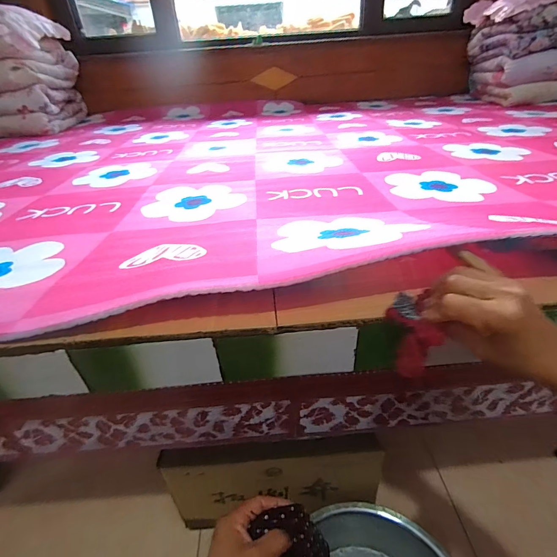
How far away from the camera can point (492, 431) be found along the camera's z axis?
0.833 m

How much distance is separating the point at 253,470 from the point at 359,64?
2169mm

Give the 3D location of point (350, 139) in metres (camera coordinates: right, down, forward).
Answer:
(0.244, -0.471, 1.150)

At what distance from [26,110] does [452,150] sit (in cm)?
162.9

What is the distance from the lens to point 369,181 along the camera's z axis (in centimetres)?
75.4

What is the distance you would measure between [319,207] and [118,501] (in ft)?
2.891

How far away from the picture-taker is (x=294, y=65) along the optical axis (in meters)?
1.978

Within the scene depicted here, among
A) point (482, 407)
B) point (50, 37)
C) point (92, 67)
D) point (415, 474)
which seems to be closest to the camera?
point (482, 407)

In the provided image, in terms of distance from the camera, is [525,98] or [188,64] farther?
[188,64]

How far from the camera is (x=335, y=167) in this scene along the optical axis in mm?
865

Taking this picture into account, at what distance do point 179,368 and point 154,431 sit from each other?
0.152 m

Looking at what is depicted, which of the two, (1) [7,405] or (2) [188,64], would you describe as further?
(2) [188,64]

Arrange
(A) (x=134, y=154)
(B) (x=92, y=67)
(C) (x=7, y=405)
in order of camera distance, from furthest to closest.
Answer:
1. (B) (x=92, y=67)
2. (A) (x=134, y=154)
3. (C) (x=7, y=405)

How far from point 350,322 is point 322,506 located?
586 millimetres

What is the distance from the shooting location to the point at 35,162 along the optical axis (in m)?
1.059

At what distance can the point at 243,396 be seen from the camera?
0.458 meters

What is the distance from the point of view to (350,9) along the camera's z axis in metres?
2.130

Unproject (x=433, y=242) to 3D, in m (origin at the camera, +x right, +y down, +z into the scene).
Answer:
(0.153, -0.035, 0.334)

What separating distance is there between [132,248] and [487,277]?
0.446 metres

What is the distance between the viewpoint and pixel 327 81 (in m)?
2.085

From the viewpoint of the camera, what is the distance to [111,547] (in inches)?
32.39

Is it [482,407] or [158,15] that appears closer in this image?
[482,407]

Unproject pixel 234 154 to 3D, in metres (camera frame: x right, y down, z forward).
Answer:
(-0.133, -0.374, 1.026)
